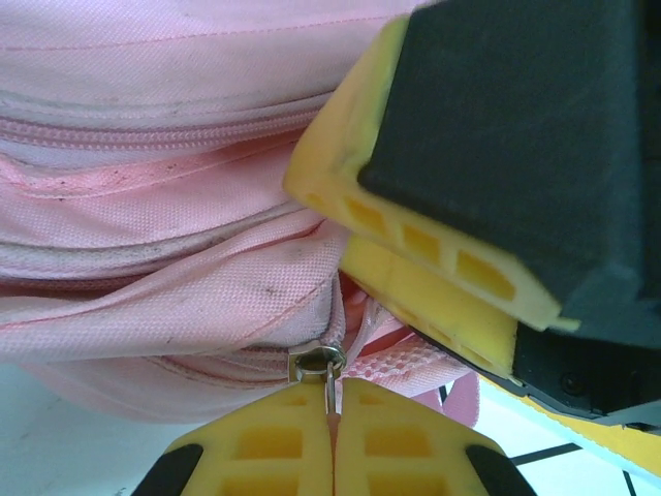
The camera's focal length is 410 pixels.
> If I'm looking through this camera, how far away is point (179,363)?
The depth is 108 mm.
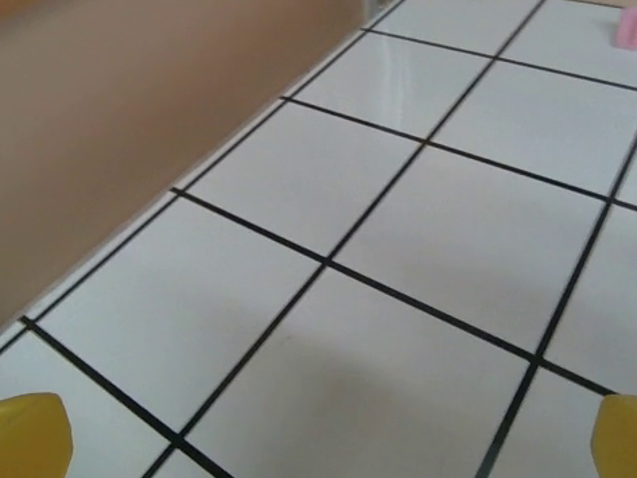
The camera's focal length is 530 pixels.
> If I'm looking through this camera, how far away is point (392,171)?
The depth is 288 mm.
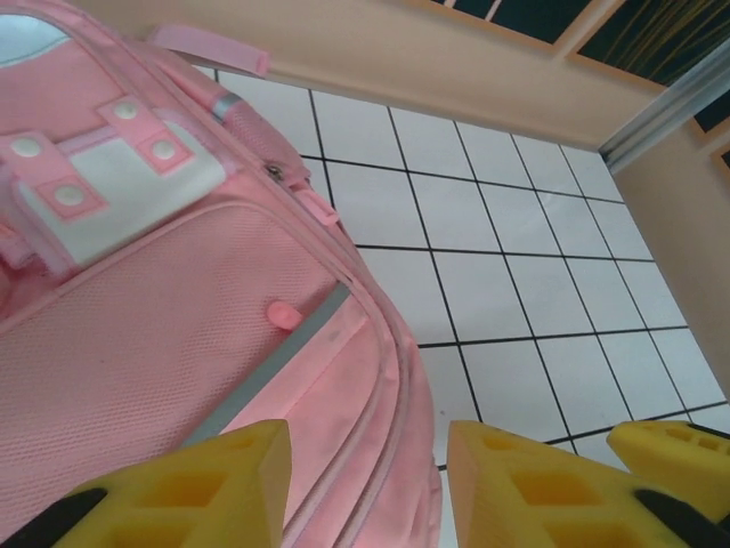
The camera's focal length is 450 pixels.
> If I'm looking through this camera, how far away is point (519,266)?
The depth is 508 mm.
